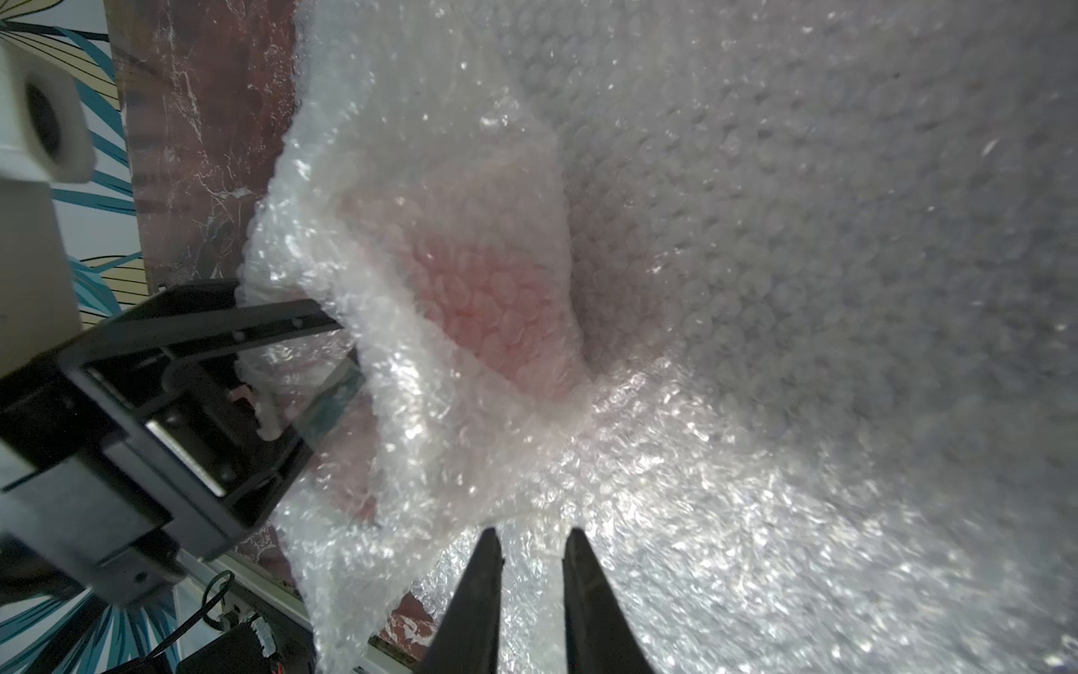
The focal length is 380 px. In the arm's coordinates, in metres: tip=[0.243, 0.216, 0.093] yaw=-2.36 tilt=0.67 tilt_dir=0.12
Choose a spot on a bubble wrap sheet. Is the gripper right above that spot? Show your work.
Bubble wrap sheet: at (683, 246)
Where the gripper would land: (627, 450)
Offset right in the picture ≈ 0.020 m
Offset up in the picture ≈ 0.077 m
Picture right, in the arm's axes = (cos(yaw), sin(yaw)) = (cos(-2.36), sin(-2.36)) = (-0.710, -0.704)
Picture up, in the arm's axes = (-sin(yaw), cos(yaw)) = (0.704, -0.710)
Move = offset right · picture right + offset up · picture up = 0.020 · (-0.710, -0.704) + 0.077 · (0.704, -0.710) = (0.040, -0.069) m
Goal = tip + move = (0.243, 0.216) + (0.040, -0.069) = (0.283, 0.147) m
Length of the move = √(0.040² + (-0.069)²) = 0.080 m
Lined up (within 0.02 m)? 0.080 ≥ 0.02, so no
